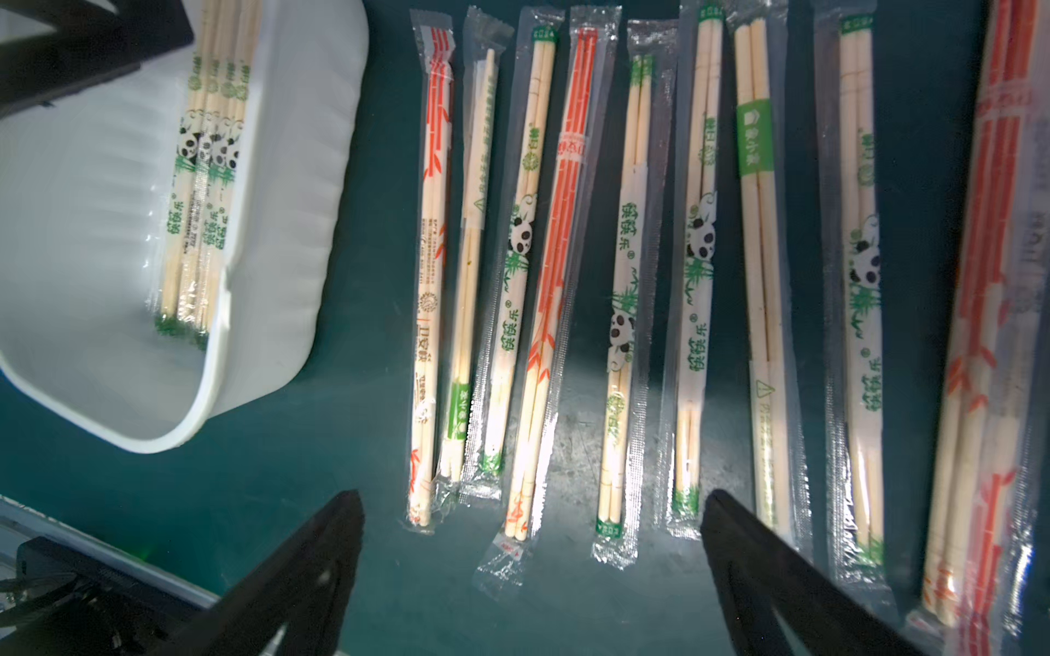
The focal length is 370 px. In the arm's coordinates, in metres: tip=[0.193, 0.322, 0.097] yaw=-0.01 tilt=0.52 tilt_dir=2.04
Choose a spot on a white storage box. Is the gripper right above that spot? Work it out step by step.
White storage box: at (129, 381)
Where the gripper would land: (572, 424)
Gap right in the image ≈ -0.231 m
Gap up in the image ≈ 0.015 m
Image right, in the arm's axes = (cos(yaw), sin(yaw)) = (cos(-0.01), sin(-0.01)) = (1.000, -0.010)
Image up, in the arm's axes = (-sin(yaw), cos(yaw)) = (0.010, 1.000)
Move = gap right * image right + gap up * image up = -0.231 * (1.000, -0.010) + 0.015 * (0.010, 1.000) = (-0.231, 0.017) m
Goal = tip + move = (0.193, 0.322) + (-0.231, 0.017) = (-0.038, 0.339) m
Length of the move = sqrt((-0.231)^2 + 0.017^2) = 0.232 m
Lined up (within 0.02 m)? 0.232 >= 0.02, so no
